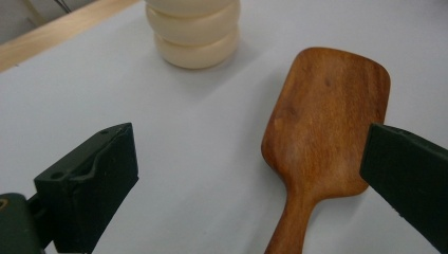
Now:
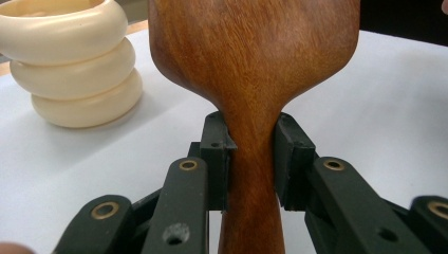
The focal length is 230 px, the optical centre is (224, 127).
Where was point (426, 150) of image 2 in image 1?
out of view
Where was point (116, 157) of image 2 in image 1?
[234, 93]
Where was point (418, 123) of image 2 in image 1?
out of view
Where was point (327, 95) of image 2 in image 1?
[404, 42]
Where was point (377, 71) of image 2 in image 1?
out of view
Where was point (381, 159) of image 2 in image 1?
out of view
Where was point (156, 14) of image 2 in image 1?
moved
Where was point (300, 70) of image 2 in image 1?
moved
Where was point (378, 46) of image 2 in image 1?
out of view
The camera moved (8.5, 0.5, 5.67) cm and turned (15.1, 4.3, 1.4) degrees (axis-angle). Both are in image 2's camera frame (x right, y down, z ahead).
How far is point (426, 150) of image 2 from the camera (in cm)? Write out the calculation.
Same point in image 1: out of view, so can't triangulate
Depth: about 20.6 cm
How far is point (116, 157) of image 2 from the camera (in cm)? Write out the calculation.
Same point in image 1: (234, 93)
Lens distortion: small
Without the rotation = (234, 93) rotated by (-15.1, -4.3, -1.4) degrees = (217, 154)
Disparity in x = 217 - 116 = 101 px
Pixels from centre = 217 - 224 = -7 px
Depth = (focal length * move right - pixels from centre * move ahead) / disparity = (230 * 8.5 - (-7) * 5.67) / 101 = (1955 - (-39.69)) / 101 = 1994.69 / 101 = 19.7 cm
